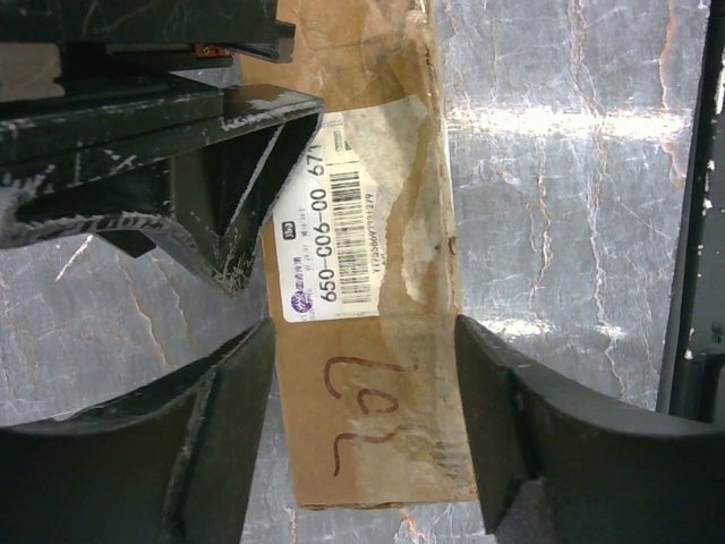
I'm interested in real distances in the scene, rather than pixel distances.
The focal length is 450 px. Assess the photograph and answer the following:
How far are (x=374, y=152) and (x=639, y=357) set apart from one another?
17.5 centimetres

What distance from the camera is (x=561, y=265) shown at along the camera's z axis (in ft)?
0.741

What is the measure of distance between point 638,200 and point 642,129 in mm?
35

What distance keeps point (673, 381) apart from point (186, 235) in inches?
9.46

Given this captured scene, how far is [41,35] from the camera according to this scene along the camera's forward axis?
61 millimetres

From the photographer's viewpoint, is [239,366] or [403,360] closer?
[239,366]

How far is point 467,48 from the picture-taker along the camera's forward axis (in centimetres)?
22.2

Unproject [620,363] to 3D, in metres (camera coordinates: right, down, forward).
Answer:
(0.129, 0.046, 0.227)

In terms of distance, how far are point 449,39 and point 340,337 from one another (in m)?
0.162

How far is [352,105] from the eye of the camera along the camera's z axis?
0.519 ft

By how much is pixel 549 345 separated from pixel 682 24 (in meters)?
0.169

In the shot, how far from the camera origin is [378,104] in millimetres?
156

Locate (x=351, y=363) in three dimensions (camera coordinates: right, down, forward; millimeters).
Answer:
(-6, 33, 165)

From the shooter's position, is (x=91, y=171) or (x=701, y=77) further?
(x=701, y=77)

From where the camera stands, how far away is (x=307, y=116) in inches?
5.52

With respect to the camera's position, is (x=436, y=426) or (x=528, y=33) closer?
(x=436, y=426)

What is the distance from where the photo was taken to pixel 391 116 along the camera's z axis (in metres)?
0.156

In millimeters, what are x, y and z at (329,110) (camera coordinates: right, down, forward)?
(-14, -59, 160)

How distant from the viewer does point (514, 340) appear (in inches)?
9.07

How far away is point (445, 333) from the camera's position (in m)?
0.159

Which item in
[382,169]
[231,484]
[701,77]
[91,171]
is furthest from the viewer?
[701,77]

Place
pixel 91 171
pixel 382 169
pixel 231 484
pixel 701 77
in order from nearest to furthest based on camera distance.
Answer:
pixel 91 171 < pixel 231 484 < pixel 382 169 < pixel 701 77

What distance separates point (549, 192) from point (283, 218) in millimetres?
138
